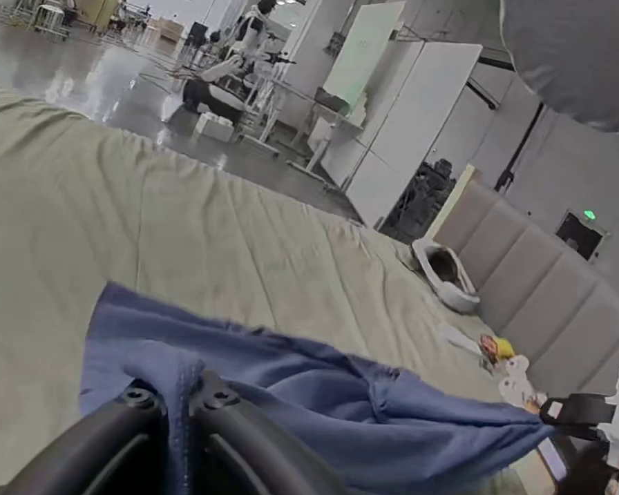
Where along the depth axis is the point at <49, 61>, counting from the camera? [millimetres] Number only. 3057
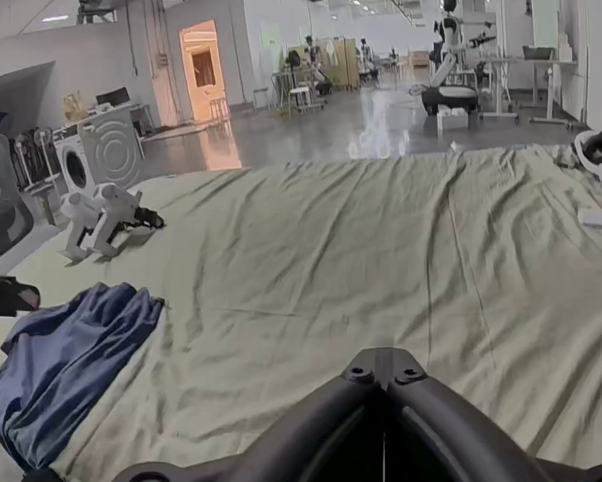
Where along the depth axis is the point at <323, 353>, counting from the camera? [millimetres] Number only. 429
